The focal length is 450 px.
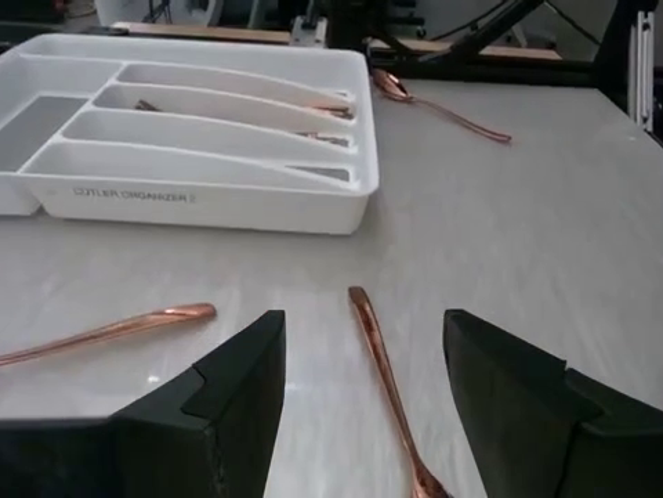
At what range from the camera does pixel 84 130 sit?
0.386m

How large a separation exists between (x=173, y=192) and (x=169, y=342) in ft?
0.365

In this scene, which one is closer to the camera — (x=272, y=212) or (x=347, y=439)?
(x=347, y=439)

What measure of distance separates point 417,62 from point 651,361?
0.470 meters

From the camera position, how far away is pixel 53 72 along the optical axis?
50.0 centimetres

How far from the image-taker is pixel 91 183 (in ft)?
1.048

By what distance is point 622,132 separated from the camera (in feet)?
1.716

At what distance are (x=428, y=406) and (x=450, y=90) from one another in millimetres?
463

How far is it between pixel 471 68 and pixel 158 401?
65.3cm

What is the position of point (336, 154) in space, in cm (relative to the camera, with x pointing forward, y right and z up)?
(42.1, 0.4, 8.9)

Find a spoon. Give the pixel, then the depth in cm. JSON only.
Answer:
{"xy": [394, 89], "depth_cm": 55.6}

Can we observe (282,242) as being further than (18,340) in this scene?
Yes

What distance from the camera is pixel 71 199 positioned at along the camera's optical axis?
33.1cm

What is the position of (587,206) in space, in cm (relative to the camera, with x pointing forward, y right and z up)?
(40.5, 23.3, 3.8)

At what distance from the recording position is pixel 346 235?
35.8cm

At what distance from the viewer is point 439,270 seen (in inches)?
13.15

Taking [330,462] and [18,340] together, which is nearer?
[330,462]

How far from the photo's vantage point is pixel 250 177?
37.3 cm
